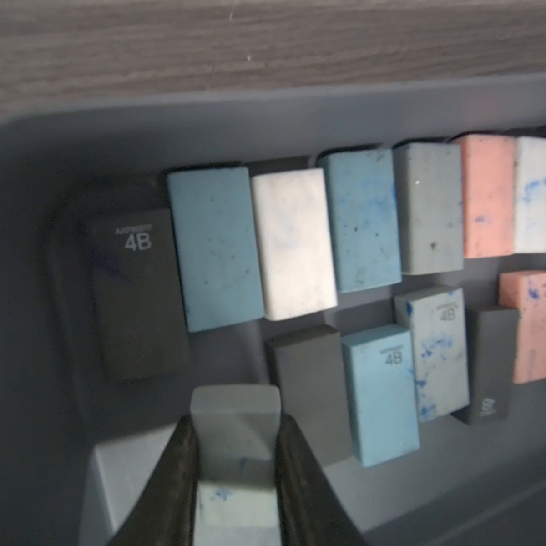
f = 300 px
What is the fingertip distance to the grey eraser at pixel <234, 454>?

1.4 cm.

